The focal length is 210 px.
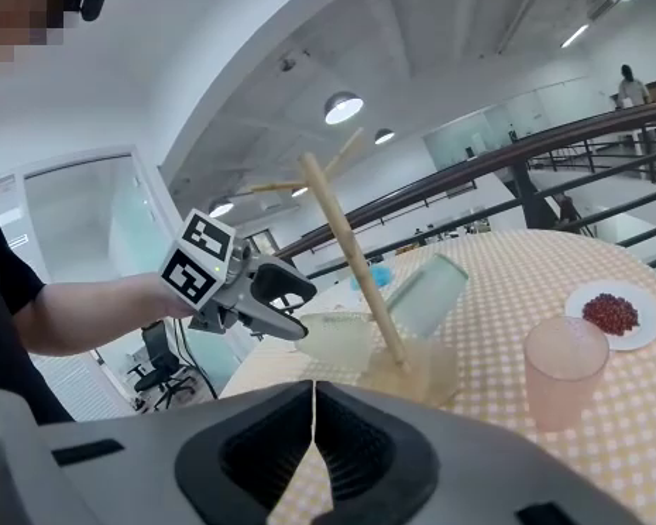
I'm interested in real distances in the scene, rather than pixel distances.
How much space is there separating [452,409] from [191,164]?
5019mm

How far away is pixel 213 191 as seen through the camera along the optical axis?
468.9 cm

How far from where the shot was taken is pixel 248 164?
4942mm

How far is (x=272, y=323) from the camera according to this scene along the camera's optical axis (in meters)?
0.237

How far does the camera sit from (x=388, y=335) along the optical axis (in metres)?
0.276

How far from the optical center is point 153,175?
55.55 inches

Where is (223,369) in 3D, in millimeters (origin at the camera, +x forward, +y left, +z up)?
(1846, 1050, -1065)

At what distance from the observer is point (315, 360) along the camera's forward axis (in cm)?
45.2

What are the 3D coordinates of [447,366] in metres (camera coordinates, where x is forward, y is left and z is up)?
(0.264, -0.174, -0.146)

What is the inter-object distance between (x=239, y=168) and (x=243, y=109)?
5.530ft

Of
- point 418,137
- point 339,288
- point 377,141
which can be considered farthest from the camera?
point 418,137

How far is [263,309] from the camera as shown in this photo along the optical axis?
240 mm

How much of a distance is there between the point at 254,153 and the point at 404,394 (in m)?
5.552

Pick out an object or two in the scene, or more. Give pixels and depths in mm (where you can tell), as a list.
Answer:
- blue cup (428, 295): 249 mm
- pink cup (563, 367)

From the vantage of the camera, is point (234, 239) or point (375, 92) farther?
point (375, 92)

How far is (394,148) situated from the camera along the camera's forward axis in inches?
231.77

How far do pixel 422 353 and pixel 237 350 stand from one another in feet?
5.603

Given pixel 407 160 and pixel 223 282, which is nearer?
pixel 223 282
